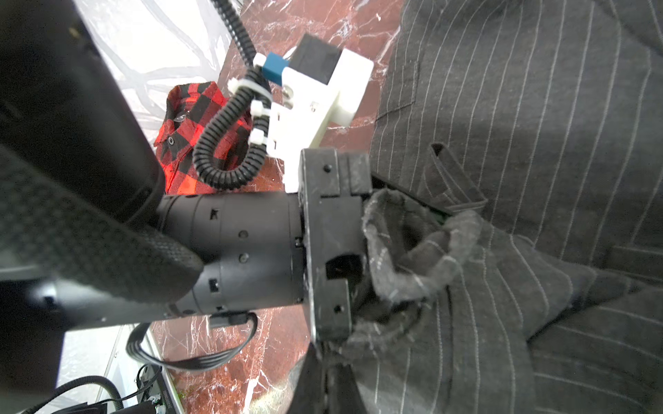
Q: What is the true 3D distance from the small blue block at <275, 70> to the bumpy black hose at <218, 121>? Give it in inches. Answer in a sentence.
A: The actual distance between the small blue block at <275, 70> and the bumpy black hose at <218, 121> is close to 1.7 inches.
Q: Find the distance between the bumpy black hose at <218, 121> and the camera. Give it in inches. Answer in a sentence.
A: The bumpy black hose at <218, 121> has a depth from the camera of 5.0 inches.
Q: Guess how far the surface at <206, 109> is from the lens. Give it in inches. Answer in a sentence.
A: Seen from the camera, the surface at <206, 109> lies at a depth of 13.8 inches.
